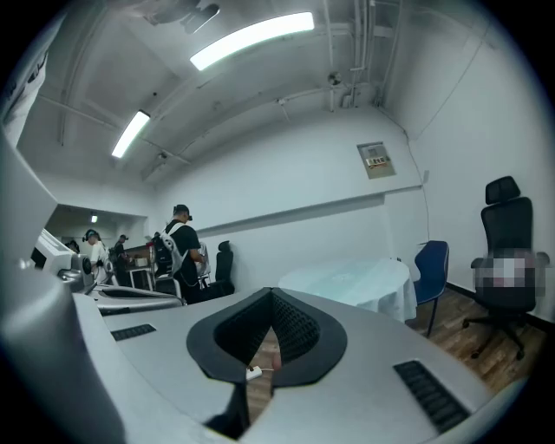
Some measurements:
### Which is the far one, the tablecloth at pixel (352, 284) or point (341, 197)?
point (341, 197)

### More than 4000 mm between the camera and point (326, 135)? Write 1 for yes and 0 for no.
0

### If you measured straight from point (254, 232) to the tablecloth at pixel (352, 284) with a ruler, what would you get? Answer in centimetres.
158.4 cm

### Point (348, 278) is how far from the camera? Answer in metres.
0.767 m

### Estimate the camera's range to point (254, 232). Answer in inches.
80.0 in

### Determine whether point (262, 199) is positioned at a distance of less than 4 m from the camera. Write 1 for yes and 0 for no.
1

